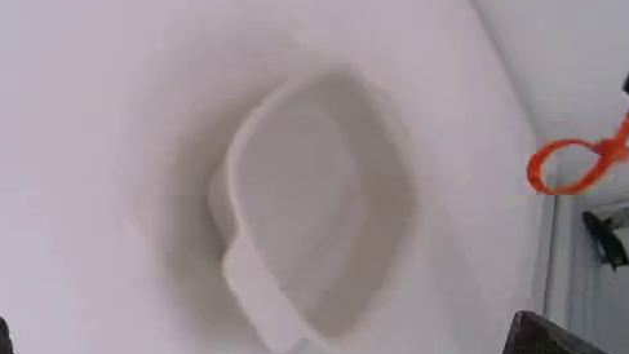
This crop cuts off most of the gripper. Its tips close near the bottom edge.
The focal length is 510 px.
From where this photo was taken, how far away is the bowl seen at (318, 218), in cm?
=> It's 35 centimeters away.
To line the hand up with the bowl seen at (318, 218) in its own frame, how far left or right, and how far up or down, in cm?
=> Aligning the claw with the bowl seen at (318, 218) in the gripper's frame takes 4 centimeters right and 12 centimeters down.
